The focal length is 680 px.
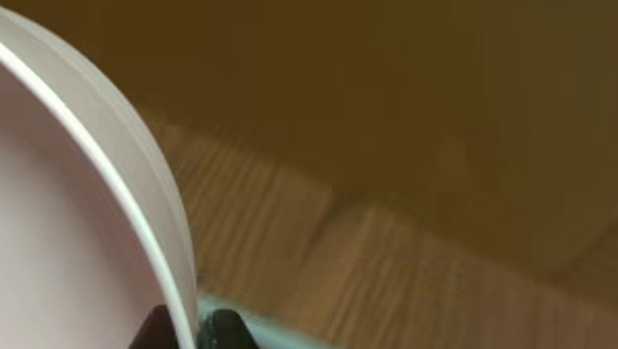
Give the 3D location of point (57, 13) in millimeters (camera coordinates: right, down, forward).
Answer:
(-189, -120, 480)

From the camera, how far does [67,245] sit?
5.49 inches

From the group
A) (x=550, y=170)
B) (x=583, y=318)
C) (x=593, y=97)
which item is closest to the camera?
(x=593, y=97)

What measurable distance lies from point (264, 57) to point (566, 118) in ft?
0.621

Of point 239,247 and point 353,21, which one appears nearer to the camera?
point 353,21

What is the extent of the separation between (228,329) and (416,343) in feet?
1.336

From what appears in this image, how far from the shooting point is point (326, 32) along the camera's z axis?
43.2cm

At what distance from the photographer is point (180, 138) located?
524 millimetres

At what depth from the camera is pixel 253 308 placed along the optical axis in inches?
17.91

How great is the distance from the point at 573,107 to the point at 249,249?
0.223m

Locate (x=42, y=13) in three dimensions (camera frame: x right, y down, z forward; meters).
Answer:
(-0.202, -0.122, 0.483)

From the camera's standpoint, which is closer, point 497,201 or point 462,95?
point 462,95

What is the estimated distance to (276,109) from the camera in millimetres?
492

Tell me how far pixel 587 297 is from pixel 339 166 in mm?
199

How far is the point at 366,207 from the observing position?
0.533m

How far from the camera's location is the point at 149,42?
0.478 meters

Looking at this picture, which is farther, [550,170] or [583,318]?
[583,318]

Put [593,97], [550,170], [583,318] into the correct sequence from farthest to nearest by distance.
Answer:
[583,318] > [550,170] > [593,97]

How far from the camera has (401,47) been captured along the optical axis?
1.397 feet

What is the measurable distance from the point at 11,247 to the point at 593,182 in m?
0.401

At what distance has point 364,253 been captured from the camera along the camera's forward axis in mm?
508

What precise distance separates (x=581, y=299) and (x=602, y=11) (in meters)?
0.240

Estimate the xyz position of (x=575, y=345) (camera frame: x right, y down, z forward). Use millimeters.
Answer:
(177, 114, 513)
